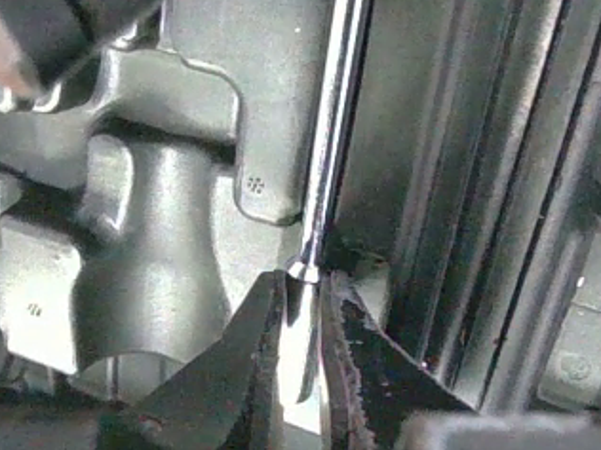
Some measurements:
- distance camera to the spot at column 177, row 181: 0.140 m.
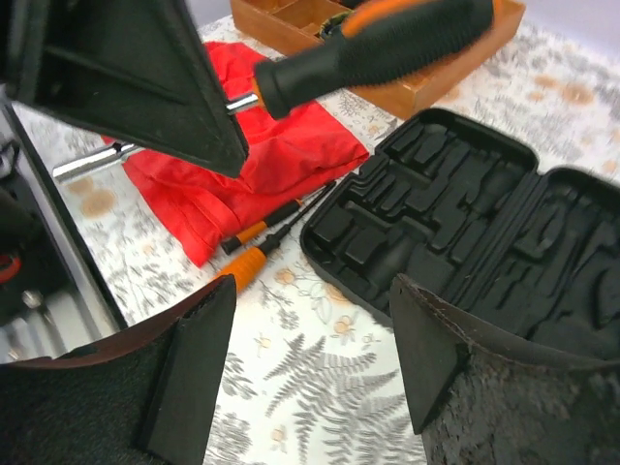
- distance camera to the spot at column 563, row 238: 0.355 m.
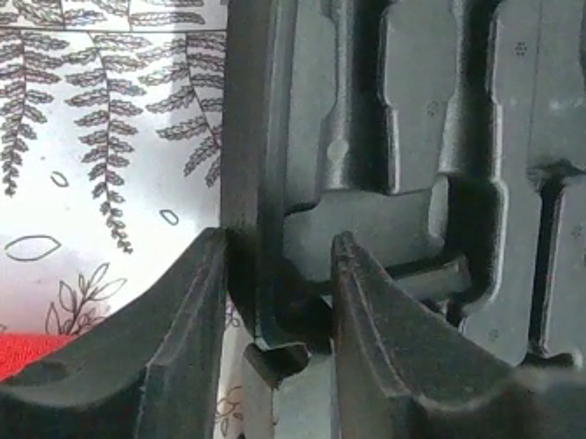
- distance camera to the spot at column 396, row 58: 0.136 m.
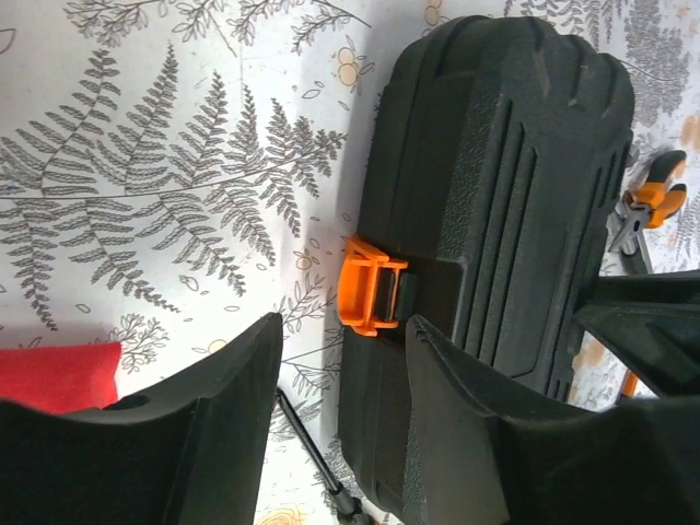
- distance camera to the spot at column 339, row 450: 0.252 m.
